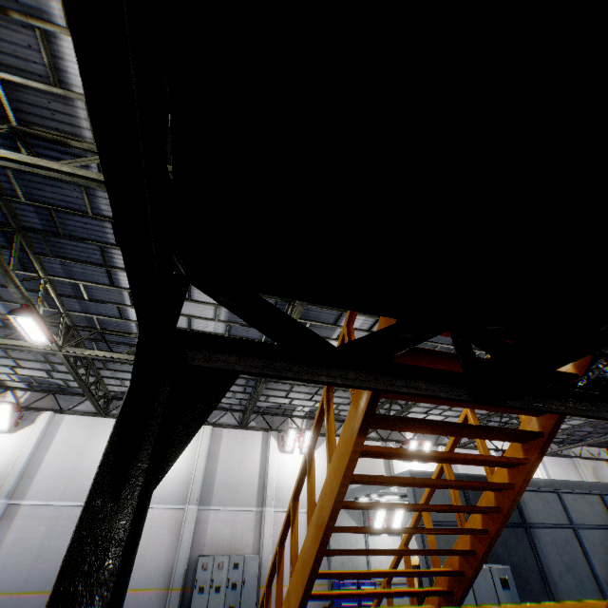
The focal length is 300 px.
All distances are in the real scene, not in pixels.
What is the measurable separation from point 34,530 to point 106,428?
456 cm

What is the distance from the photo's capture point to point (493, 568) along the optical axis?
823cm

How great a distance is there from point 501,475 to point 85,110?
900cm

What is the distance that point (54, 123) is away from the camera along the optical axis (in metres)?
6.02

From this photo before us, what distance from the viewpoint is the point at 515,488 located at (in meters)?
3.41

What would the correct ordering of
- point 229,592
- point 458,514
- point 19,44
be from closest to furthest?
point 458,514
point 19,44
point 229,592

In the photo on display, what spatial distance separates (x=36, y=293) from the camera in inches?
399

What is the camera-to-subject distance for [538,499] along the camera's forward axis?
10555 millimetres

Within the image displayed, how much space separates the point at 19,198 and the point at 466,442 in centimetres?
2554

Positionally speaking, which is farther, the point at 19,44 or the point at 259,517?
the point at 259,517

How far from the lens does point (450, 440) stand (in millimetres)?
4449

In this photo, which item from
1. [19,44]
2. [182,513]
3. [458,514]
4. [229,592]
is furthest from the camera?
[182,513]

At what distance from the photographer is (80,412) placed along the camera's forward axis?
645 inches

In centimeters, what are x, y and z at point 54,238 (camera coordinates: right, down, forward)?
(-683, -178, 832)

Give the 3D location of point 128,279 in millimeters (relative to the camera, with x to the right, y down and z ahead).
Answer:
(-625, -86, 1084)

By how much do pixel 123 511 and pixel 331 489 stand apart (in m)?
2.52

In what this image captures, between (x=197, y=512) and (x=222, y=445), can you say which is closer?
(x=197, y=512)

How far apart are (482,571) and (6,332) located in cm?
1802

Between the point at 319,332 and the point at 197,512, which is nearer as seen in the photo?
the point at 319,332

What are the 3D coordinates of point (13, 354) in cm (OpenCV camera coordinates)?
(-1287, 225, 1348)

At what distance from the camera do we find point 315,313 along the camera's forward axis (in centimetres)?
1100

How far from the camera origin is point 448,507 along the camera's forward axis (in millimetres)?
3371

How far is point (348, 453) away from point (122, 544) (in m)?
2.21
